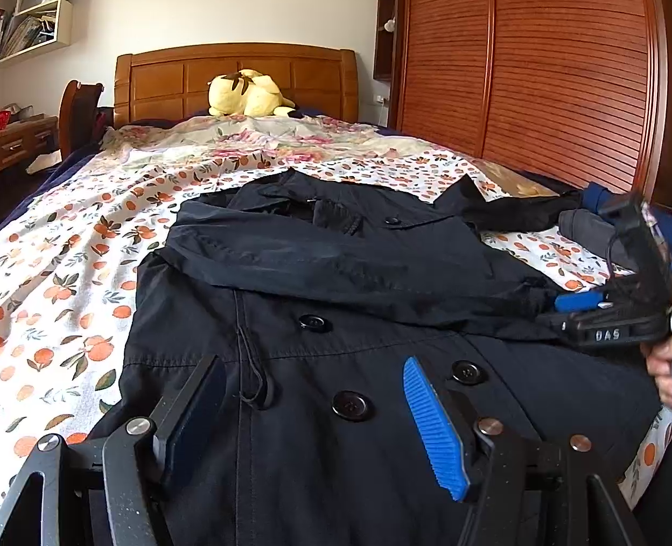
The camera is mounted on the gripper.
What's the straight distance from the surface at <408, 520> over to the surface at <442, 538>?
20 mm
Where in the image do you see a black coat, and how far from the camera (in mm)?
<323, 348>, 238 mm
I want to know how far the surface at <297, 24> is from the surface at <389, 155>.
About 1319 mm.
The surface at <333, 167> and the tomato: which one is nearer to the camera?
I can't find the tomato in this picture.
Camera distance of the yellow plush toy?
Somewhere near 1449 mm.
